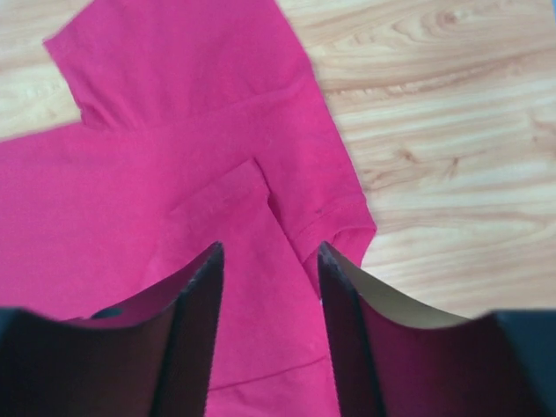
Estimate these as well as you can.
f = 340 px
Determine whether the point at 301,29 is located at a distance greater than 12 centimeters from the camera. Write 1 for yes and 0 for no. 1
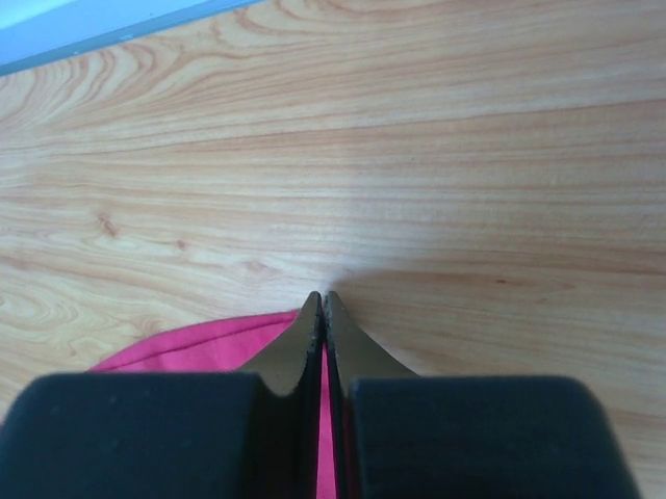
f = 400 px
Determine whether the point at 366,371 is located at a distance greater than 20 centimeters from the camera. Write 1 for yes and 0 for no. 0
